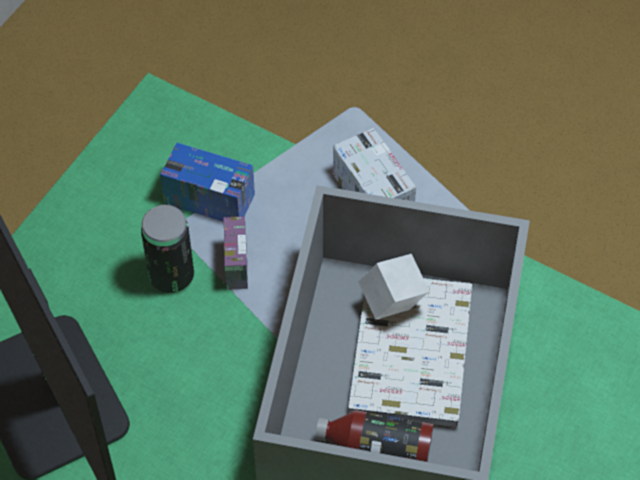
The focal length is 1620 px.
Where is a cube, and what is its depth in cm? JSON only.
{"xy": [393, 286], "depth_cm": 224.9}
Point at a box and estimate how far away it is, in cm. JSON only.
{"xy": [371, 167], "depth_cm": 239.5}
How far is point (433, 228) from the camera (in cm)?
227.2
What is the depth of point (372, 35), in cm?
362.9
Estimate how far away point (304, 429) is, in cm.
224.2
